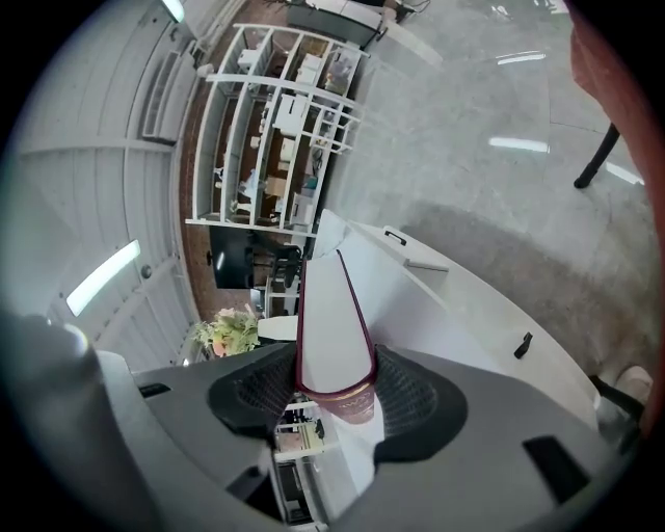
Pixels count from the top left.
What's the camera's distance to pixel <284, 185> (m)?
Pixel <284, 185> has a depth from the camera of 1.95 m.
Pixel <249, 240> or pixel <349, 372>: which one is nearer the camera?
Of pixel <249, 240> and pixel <349, 372>, the shallower in depth is pixel <349, 372>.
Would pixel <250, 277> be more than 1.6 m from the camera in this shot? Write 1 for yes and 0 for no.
1
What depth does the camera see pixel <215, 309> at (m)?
Pixel <215, 309> is at a depth of 3.22 m.
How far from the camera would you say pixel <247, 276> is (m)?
In this image, the depth of pixel <247, 276> is roughly 2.67 m.
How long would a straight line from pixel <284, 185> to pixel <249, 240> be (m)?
The distance from pixel <284, 185> to pixel <249, 240> is 0.92 m.
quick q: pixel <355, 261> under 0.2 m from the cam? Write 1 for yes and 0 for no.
0
